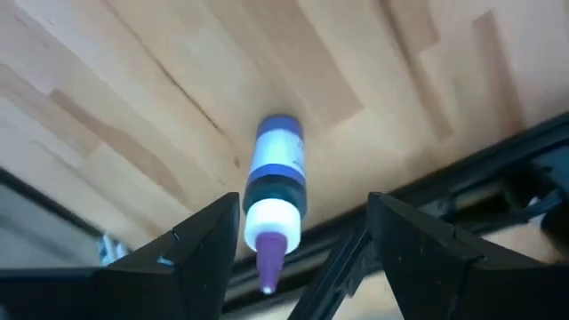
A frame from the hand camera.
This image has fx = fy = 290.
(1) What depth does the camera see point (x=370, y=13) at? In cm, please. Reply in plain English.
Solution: Point (x=370, y=13) sits 16.6 cm from the camera.
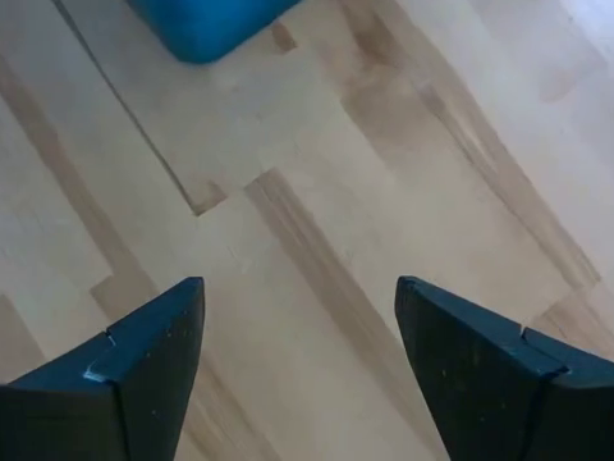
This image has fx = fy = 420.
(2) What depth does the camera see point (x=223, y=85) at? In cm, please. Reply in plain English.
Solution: Point (x=223, y=85) sits 19.6 cm from the camera.
